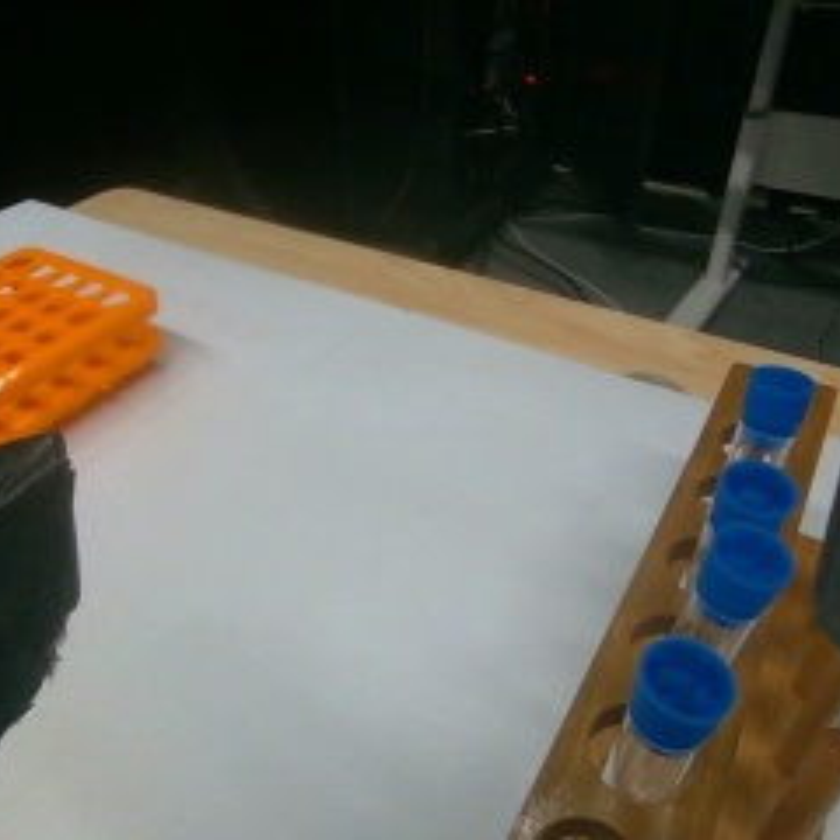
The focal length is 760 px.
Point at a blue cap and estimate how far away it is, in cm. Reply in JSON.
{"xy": [684, 694], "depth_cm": 13.7}
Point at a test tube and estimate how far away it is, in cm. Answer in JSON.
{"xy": [782, 390], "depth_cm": 19.7}
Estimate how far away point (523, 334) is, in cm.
49.4
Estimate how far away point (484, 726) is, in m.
0.262
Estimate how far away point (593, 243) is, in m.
1.921
